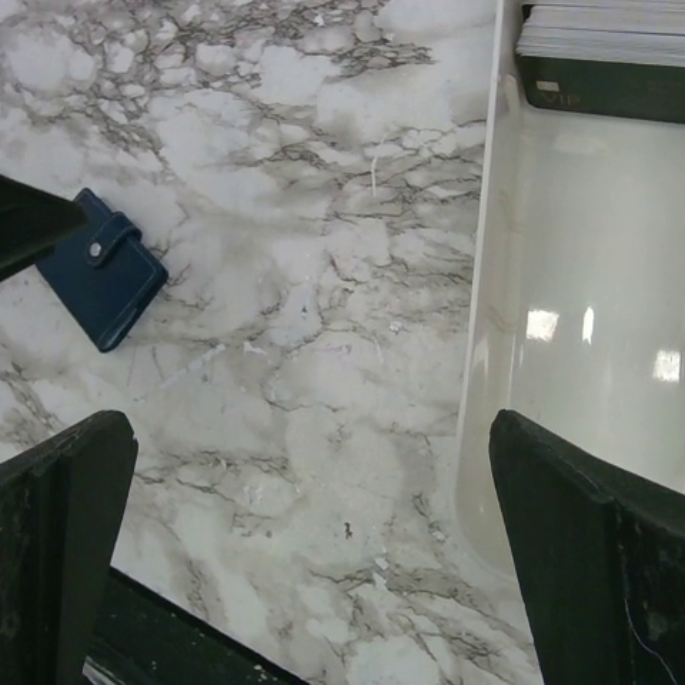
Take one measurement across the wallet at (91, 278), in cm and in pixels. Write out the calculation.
Physical span ≈ 8.1 cm
Endpoints: (68, 310), (132, 224)
Span in pixels = √((132 − 68)² + (310 − 224)²) = 107 px
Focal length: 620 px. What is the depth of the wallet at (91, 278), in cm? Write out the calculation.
Depth = focal length × physical span ÷ span in pixels = 620 × 8.1 ÷ 107 = 46.9 cm
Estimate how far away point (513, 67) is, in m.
0.29
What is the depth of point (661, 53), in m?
0.27
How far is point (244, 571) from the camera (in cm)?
38.6
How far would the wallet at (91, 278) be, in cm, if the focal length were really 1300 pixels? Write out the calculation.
Depth = focal length × physical span ÷ span in pixels = 1300 × 8.1 ÷ 107 = 98.4 cm
